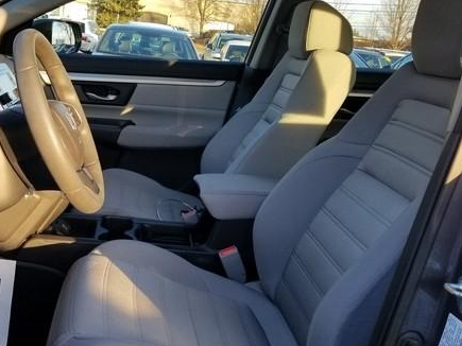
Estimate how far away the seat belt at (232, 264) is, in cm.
128.8
